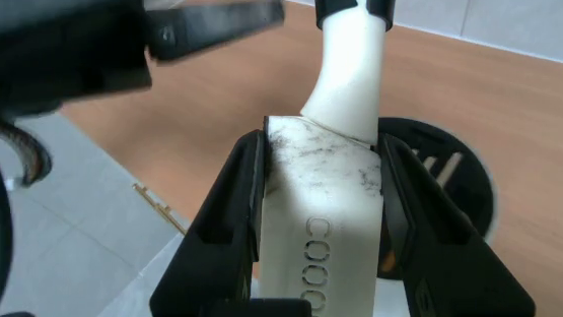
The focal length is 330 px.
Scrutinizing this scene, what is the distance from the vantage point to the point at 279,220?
5.27 inches

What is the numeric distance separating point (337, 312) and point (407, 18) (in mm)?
702

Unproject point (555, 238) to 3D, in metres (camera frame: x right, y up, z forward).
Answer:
(0.340, -0.099, 0.391)

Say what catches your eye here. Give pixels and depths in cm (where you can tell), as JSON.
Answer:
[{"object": "white cylindrical holder", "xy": [461, 163]}, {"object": "long white spoon", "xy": [351, 66], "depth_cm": 13.6}]

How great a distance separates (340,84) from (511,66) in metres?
0.616

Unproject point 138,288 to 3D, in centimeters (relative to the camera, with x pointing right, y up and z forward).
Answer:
(-54.4, -49.4, 128.6)

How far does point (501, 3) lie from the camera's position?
1.776 feet

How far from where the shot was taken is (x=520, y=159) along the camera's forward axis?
18.62 inches

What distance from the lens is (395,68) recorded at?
0.663m

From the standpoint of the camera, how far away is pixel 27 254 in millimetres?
970

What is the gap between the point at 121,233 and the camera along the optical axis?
3.816 ft

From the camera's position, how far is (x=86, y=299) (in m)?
1.172

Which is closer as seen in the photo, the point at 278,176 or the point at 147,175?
the point at 278,176

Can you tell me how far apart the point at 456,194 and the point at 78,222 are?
1111mm

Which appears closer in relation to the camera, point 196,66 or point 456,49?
point 456,49

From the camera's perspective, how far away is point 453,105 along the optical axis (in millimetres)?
575

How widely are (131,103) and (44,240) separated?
0.517 metres

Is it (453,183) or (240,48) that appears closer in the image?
(453,183)
